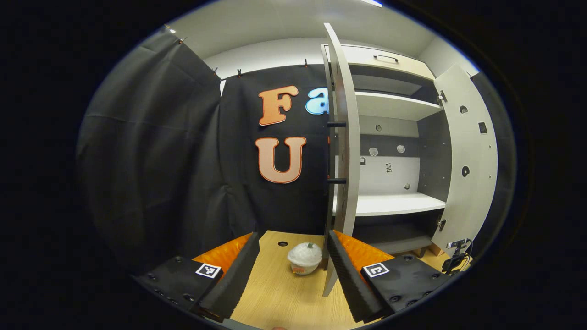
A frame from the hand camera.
Along the camera's viewing axis, the surface at (178, 185) is five hundred seventy-four millimetres out.
The distance from the camera to the shoe cabinet near (394, 137) is six hundred nine millimetres.
From where the picture was taken, the surface at (284, 195) is about eight hundred eighty millimetres away.
From the viewpoint of this photo, the surface at (302, 150) is eight hundred forty-seven millimetres away.
Relative to the camera, the surface at (212, 159) sits at a depth of eight hundred fourteen millimetres.
The surface at (300, 118) has a depth from the camera of eight hundred forty millimetres.
distance from the surface at (302, 150) to the shoe cabinet near (394, 137) is roughly five hundred twenty-eight millimetres
